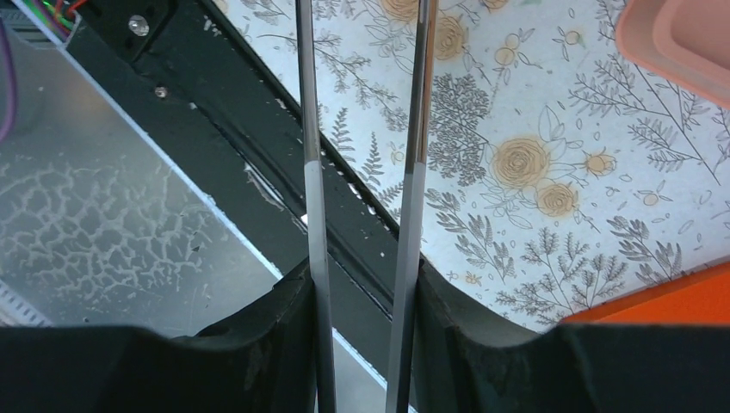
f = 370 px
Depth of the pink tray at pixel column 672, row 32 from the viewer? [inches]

8.3 in from the camera.

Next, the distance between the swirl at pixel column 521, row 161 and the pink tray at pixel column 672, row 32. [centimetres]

Around 11.1 cm, point to point.

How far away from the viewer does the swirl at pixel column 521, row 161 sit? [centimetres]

27.8 cm.

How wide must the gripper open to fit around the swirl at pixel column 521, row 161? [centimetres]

I'd say 3.9 cm.

